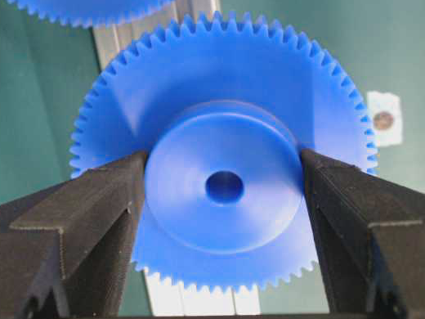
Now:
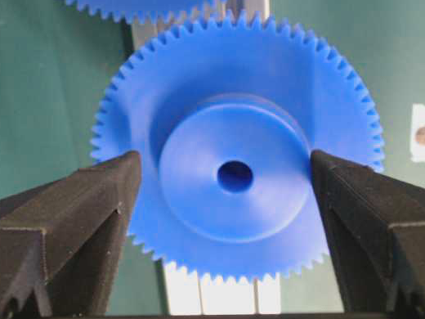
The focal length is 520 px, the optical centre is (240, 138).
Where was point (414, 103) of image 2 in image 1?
[369, 90]
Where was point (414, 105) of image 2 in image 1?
[369, 92]
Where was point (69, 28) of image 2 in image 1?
[42, 37]
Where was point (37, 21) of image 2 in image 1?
[13, 33]
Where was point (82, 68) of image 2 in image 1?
[57, 74]
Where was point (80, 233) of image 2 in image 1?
on the gripper
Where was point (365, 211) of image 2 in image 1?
on the gripper
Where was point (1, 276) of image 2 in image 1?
on the gripper
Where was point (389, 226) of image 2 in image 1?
on the gripper
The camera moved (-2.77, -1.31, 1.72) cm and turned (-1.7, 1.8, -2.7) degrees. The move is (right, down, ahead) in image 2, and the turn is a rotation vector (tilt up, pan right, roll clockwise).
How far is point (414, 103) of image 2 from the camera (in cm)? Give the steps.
Same point in image 1: (369, 90)
Lens distortion: small
Without the rotation = (369, 90) rotated by (1.7, -1.8, 2.7) degrees = (355, 81)
Parallax in x = 355 - 414 = -59 px
Pixels from centre = 355 - 240 = 115 px
Depth = (focal length * move right - pixels from centre * move ahead) / parallax = (520 * (-2.77) - 115 * 1.72) / (-59) = (-1440.4 - 197.8) / (-59) = -1638.2 / (-59) = 27.8 cm
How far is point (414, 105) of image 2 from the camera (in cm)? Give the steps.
Same point in image 1: (369, 92)
Lens distortion: small
Without the rotation = (369, 92) rotated by (1.7, -1.8, 2.7) degrees = (355, 83)
Parallax in x = 355 - 414 = -59 px
Pixels from centre = 355 - 240 = 115 px
Depth = (focal length * move right - pixels from centre * move ahead) / parallax = (520 * (-2.77) - 115 * 1.72) / (-59) = (-1440.4 - 197.8) / (-59) = -1638.2 / (-59) = 27.8 cm
